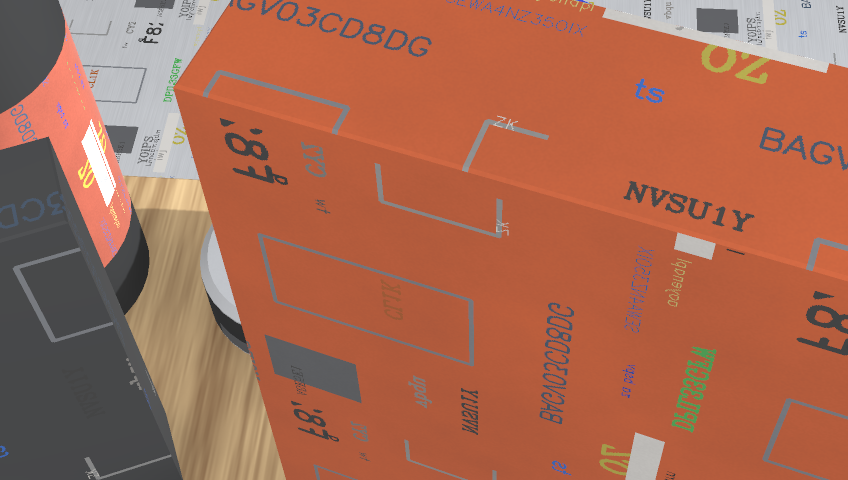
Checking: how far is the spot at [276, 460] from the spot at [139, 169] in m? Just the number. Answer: 1.057
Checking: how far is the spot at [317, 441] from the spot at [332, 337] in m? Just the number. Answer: 0.078
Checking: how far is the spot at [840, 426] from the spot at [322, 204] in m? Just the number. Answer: 0.137
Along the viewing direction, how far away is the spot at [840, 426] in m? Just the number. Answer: 0.315
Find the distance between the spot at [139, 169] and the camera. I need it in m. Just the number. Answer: 1.565
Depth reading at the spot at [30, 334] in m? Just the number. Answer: 0.437
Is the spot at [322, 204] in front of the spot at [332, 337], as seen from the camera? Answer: Yes
